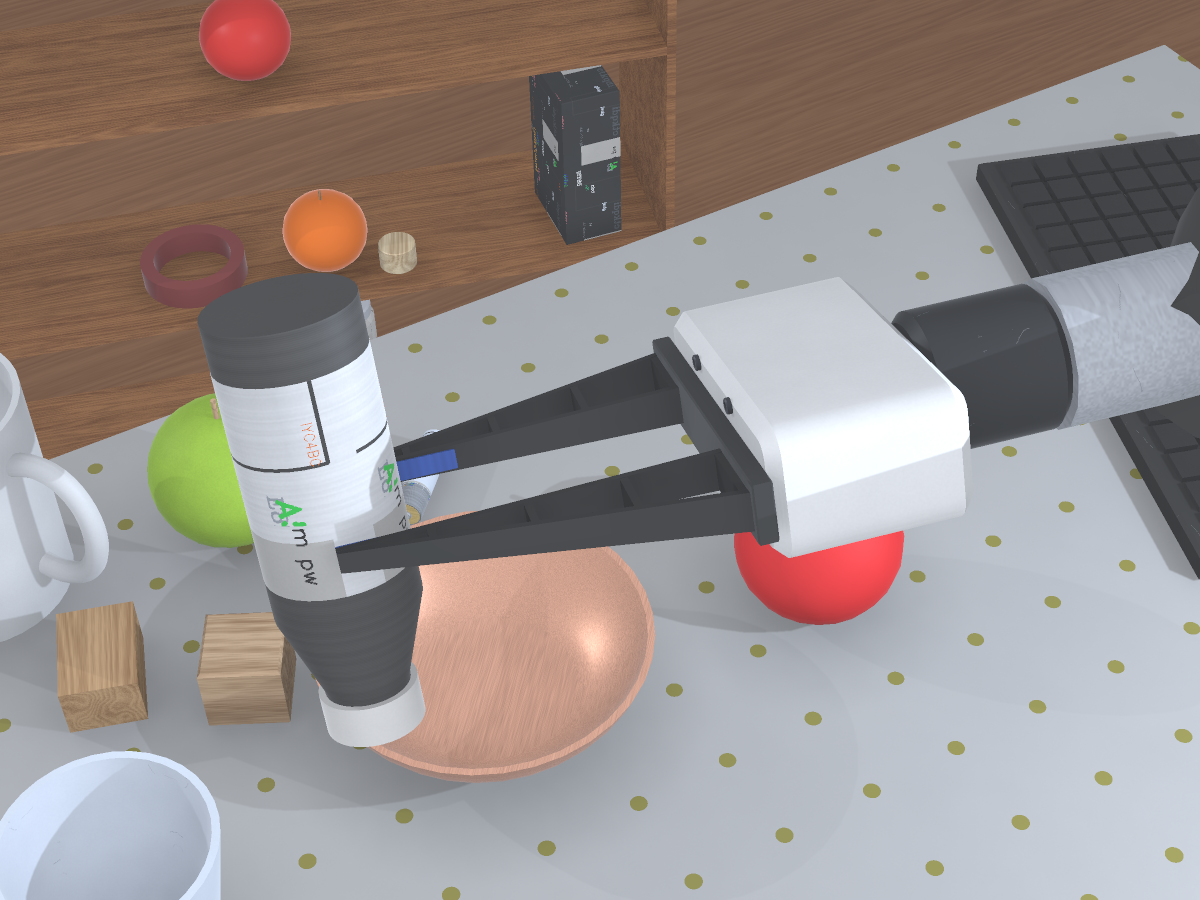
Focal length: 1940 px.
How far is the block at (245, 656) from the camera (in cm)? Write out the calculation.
Real size: about 4.6 cm
Opposite edges: (244, 613), (248, 723)
Size in pixels = sqrt((248 - 244)^2 + (723 - 613)^2) = 110 px
Depth = focal length * real size / size in pixels = 1940 * 4.6 / 110 = 81.1 cm
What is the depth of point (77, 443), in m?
2.101
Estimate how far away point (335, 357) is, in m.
0.516
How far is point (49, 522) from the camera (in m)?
0.843
